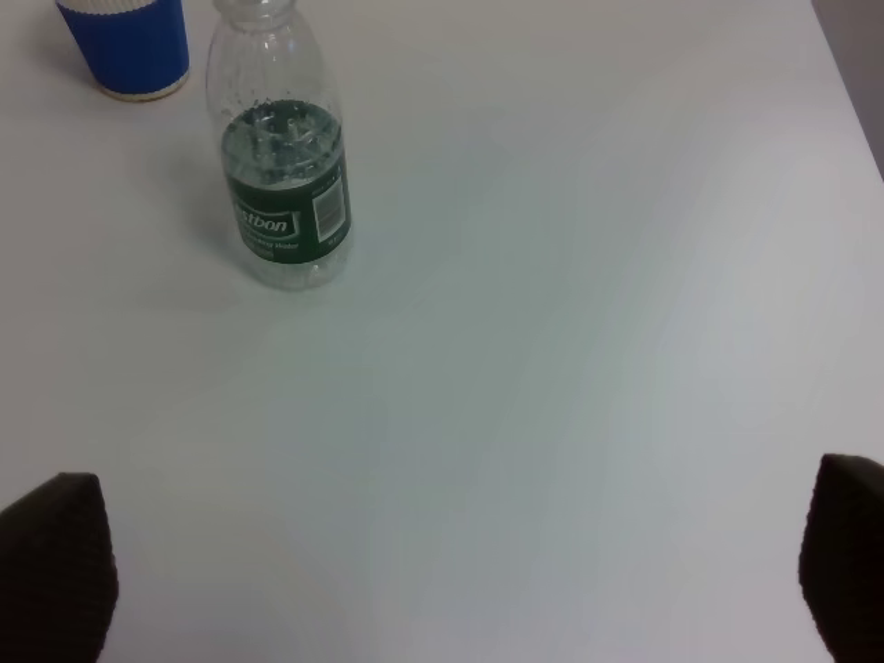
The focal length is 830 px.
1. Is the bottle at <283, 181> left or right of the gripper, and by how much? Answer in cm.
Left 7.4 centimetres
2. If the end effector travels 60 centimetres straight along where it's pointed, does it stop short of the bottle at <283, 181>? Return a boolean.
False
